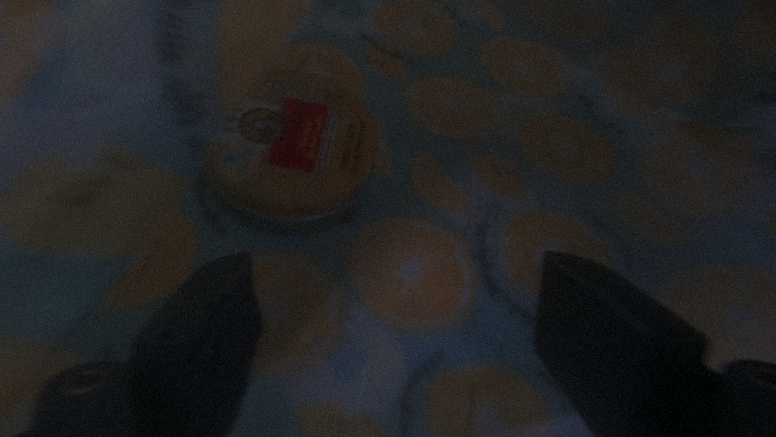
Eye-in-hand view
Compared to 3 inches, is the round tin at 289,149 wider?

No.

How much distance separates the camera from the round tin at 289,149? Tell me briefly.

Roughly 7 inches.

